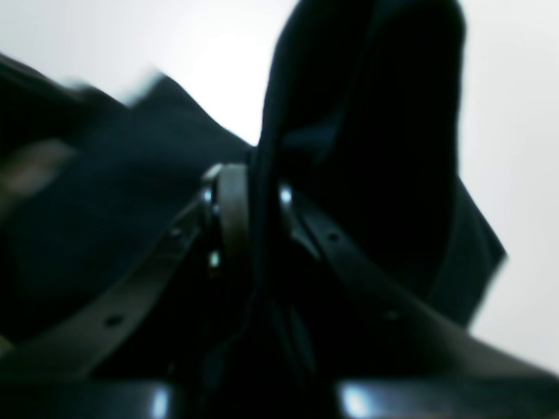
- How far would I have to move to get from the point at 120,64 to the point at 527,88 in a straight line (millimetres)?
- 375 millimetres
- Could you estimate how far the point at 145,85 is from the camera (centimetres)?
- 25.2 centimetres
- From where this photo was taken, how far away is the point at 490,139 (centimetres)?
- 29.7 centimetres
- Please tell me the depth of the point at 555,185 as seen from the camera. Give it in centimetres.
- 29.5 centimetres
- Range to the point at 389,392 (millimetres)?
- 37 millimetres
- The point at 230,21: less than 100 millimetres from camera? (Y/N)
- N
